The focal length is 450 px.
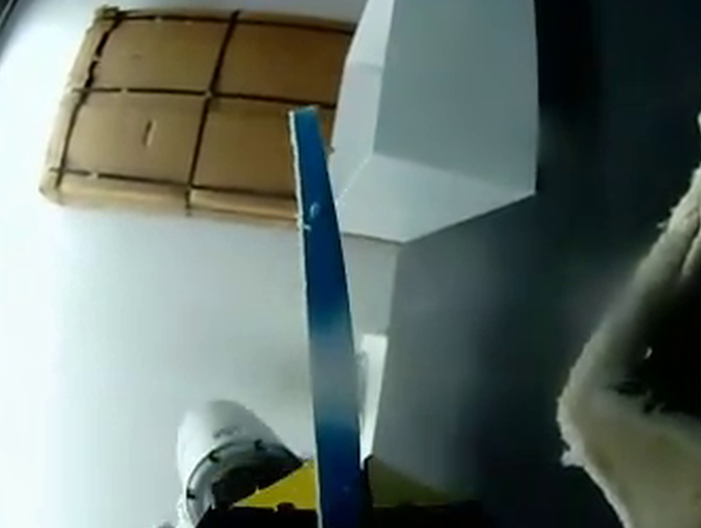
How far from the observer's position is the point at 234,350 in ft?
4.891

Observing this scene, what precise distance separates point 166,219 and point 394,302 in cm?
109.9

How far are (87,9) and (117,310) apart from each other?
1.385 meters

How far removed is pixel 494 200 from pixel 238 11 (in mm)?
1560

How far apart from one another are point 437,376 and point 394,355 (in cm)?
17.8

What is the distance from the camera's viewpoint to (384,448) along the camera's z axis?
0.634m

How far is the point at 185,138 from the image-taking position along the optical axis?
142.4 centimetres

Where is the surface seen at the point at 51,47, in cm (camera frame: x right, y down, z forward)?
(-131.8, -99.8, 149.9)

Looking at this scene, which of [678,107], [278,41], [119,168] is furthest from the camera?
[278,41]

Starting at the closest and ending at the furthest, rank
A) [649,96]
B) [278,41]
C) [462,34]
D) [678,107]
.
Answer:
[678,107] < [649,96] < [462,34] < [278,41]

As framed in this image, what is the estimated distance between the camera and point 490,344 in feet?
1.266

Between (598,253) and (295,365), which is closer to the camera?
(598,253)

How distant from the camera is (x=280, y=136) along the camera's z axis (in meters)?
1.462

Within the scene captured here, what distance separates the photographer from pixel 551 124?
329mm

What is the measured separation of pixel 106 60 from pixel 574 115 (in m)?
1.717

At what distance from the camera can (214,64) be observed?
4.810 ft

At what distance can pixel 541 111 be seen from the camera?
34.8 centimetres

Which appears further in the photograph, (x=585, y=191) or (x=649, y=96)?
(x=585, y=191)

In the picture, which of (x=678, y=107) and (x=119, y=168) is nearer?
(x=678, y=107)

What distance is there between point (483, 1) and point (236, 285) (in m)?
1.313

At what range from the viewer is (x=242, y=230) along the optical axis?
153.6cm

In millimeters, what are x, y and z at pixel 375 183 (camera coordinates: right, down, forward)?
(23, -74, 404)

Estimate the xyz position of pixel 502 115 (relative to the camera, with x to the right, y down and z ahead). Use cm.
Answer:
(12.7, -12.6, 34.5)
